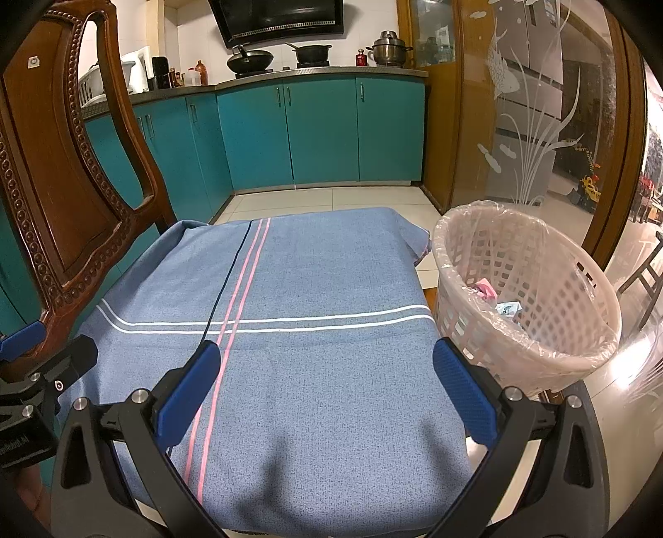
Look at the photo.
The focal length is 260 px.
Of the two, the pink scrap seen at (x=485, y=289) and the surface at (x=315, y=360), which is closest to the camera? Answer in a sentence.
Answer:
It looks like the surface at (x=315, y=360) is nearer.
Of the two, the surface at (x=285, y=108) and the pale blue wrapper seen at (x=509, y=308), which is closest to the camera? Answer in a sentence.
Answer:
It looks like the pale blue wrapper seen at (x=509, y=308) is nearer.
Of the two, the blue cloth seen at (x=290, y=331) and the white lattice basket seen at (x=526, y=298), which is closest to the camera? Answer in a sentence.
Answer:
It looks like the blue cloth is nearer.
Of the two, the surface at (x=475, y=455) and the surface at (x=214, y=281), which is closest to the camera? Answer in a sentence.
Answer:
It looks like the surface at (x=475, y=455) is nearer.
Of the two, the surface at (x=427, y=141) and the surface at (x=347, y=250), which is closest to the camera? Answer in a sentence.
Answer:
It looks like the surface at (x=347, y=250) is nearer.
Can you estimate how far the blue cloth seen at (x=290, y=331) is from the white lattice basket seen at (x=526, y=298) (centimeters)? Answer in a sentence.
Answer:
It comes to 38.2cm.
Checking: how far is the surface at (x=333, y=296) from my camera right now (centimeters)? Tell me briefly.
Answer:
About 27.3cm from the camera.
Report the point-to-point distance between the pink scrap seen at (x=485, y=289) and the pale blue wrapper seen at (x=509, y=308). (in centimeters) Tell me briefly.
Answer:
Close to 5.5cm.
